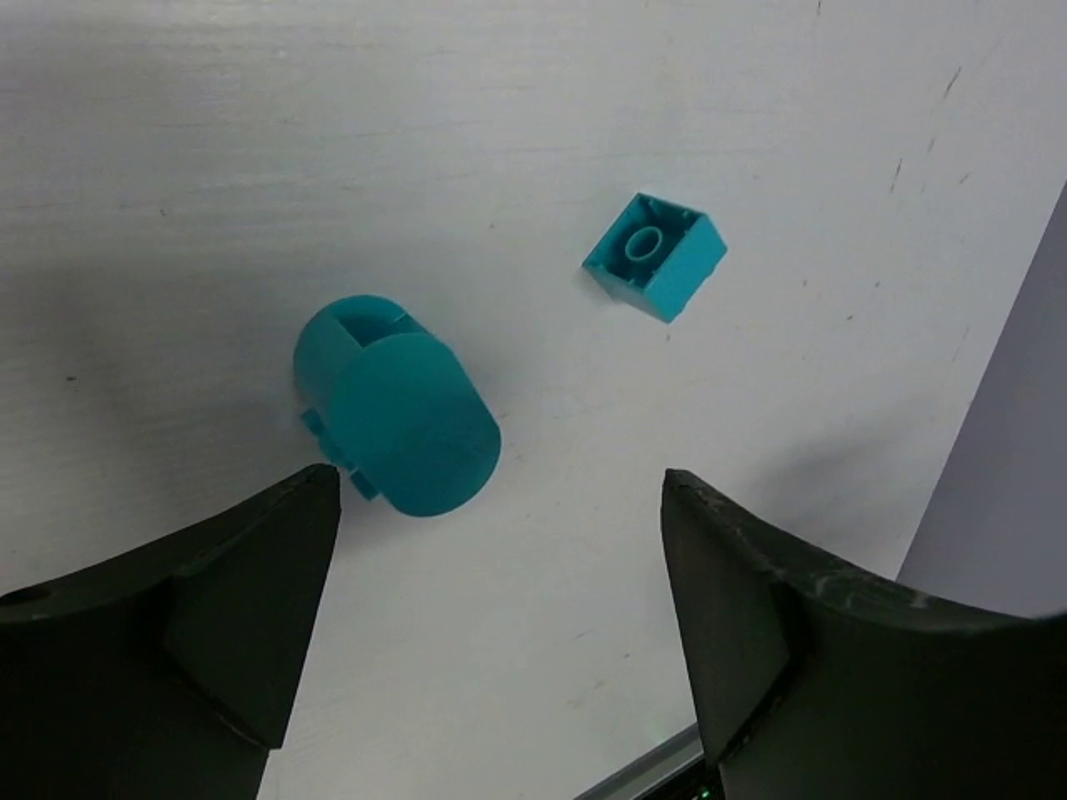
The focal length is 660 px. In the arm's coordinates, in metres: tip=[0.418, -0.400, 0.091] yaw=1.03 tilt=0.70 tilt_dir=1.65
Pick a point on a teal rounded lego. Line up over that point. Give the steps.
Teal rounded lego: pixel (397, 415)
Where the gripper would land: (424, 415)
Gap right in the image: about -0.007 m
Gap up in the image: about 0.002 m
Image right, in the arm's axes = (cos(yaw), sin(yaw)) = (cos(1.03), sin(1.03)) = (0.515, 0.857)
Image up, in the arm's axes = (-sin(yaw), cos(yaw)) = (-0.857, 0.515)
Move = gap right * image right + gap up * image up = -0.007 * (0.515, 0.857) + 0.002 * (-0.857, 0.515) = (-0.005, -0.005) m
Goal = tip + move = (0.418, -0.400) + (-0.005, -0.005) = (0.413, -0.405) m
Length of the move = sqrt((-0.005)^2 + (-0.005)^2) = 0.007 m
Lined up already (within 0.02 m)? 0.007 < 0.02, so yes
